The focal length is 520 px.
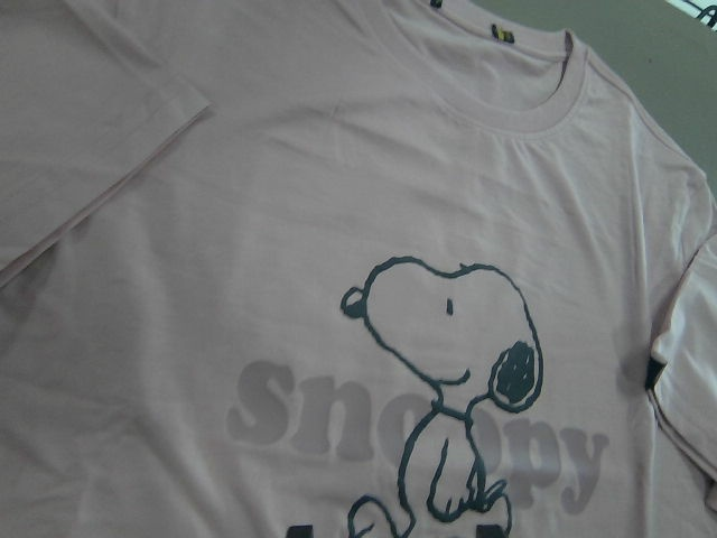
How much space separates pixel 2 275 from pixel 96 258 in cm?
3.2

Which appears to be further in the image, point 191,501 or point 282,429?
point 282,429

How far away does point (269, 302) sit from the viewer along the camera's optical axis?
23.4 centimetres

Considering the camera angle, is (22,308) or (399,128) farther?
(399,128)

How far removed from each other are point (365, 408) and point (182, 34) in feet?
0.65

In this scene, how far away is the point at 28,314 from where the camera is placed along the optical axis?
193mm

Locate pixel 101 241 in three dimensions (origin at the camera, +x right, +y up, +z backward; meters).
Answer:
(-0.104, 0.012, -0.211)

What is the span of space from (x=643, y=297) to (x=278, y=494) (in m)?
0.26

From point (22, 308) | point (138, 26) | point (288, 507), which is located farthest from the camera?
point (138, 26)

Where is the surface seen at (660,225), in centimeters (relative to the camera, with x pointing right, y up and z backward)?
(21.1, 3.2, -36.5)

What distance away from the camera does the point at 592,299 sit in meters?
0.32

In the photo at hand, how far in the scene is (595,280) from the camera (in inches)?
12.78

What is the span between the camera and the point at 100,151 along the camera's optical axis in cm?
21.9

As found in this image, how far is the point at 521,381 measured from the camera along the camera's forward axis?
0.922 feet

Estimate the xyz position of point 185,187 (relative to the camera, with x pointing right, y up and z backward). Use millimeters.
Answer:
(-77, 37, -231)

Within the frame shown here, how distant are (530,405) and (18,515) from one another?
0.763 ft

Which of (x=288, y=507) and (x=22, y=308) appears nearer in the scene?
(x=22, y=308)

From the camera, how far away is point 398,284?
26.4 cm

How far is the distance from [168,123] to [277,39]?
0.08m

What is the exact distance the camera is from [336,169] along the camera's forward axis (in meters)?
0.27

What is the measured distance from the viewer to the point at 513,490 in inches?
10.30

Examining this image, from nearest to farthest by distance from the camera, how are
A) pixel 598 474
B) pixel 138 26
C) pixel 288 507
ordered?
pixel 288 507, pixel 138 26, pixel 598 474

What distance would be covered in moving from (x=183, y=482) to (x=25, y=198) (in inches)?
4.98
